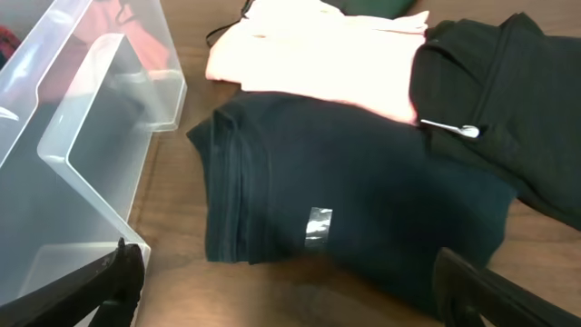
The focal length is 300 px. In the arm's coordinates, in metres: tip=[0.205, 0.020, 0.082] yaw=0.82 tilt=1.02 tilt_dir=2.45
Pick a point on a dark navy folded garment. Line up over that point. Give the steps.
Dark navy folded garment: at (364, 209)
Spot straight below the gripper: (302, 311)
Gap right in the image ~ 0.037 m
Gap up in the image ~ 0.047 m
Image right, in the arm's axes = (cos(yaw), sin(yaw)) = (cos(0.82), sin(0.82)) = (0.682, 0.731)
Image up, in the arm's axes = (-sin(yaw), cos(yaw)) = (-0.731, 0.682)
Move = gap right * image right + gap up * image up = 0.037 * (0.682, 0.731) + 0.047 * (-0.731, 0.682) = (-0.009, 0.059) m
Target = tip + move = (0.205, 0.020) + (-0.009, 0.059) = (0.196, 0.079) m
Distance to move = sqrt((-0.009)**2 + 0.059**2) = 0.060 m
Lined up to begin with (within 0.02 m)? 0.060 >= 0.02, so no
